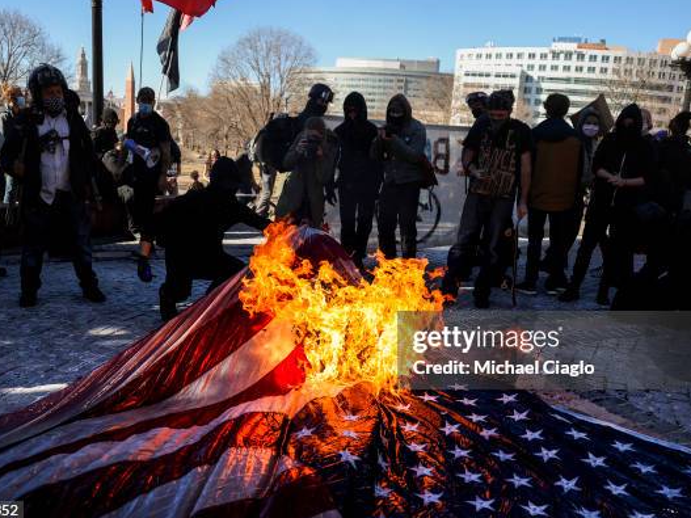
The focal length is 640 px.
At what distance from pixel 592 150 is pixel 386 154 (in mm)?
2462

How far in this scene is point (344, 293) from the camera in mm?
3362

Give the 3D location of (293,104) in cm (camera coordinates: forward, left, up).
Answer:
(4357, 357, 1052)

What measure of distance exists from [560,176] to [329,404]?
458 cm

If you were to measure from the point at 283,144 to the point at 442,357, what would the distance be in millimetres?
4150

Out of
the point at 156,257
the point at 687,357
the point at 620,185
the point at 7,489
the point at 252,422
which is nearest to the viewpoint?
the point at 7,489

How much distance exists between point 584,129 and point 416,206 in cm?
208

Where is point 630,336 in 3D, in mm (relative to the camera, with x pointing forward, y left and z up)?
(5622, -2457, -669)

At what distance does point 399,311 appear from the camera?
3320 mm

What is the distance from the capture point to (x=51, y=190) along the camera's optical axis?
5536 mm

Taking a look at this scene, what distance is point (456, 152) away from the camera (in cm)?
888

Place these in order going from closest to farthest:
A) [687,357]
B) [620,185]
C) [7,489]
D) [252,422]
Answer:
[7,489] < [252,422] < [687,357] < [620,185]

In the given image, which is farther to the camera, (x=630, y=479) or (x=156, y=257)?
(x=156, y=257)

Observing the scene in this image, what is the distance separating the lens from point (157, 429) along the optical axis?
2.79 meters

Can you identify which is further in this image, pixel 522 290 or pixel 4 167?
pixel 522 290

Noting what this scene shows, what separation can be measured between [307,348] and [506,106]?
3.62 meters

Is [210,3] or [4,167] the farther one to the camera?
[210,3]

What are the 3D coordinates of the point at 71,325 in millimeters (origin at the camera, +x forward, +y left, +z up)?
(5191, 2248, -548)

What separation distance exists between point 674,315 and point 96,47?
776cm

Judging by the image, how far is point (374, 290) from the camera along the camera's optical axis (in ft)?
11.1

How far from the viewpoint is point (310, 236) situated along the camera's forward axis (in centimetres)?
376

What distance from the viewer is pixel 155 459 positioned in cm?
250

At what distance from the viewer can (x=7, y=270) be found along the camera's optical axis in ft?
22.9
